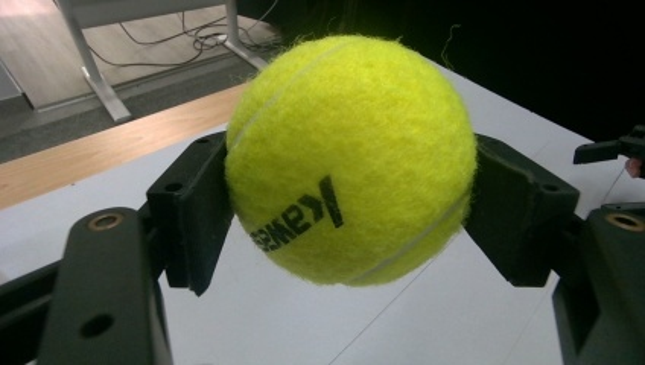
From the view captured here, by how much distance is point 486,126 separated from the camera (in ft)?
1.634

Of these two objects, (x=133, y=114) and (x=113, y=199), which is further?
(x=133, y=114)

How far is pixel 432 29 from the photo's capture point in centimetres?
136.3

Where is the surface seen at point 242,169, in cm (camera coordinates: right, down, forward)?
(-2.1, -0.3, 8.7)

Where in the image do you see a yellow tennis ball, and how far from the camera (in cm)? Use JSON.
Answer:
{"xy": [350, 155], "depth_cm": 7.5}

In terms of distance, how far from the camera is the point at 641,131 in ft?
1.187

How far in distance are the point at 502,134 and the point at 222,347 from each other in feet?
1.517

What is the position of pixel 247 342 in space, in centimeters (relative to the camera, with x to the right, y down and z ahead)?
(-5.7, 12.2, 24.9)

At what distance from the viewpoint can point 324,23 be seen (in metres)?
1.751

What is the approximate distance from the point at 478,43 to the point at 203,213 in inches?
52.94

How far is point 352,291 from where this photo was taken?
0.288m

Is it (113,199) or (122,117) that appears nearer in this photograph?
(113,199)

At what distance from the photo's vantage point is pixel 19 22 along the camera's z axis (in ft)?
6.556

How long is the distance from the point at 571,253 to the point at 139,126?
490 millimetres

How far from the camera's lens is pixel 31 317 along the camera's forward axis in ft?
0.209

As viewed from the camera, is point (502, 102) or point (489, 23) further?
point (489, 23)

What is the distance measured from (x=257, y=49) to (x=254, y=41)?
11.1cm

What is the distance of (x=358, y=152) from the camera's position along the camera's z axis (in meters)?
0.075
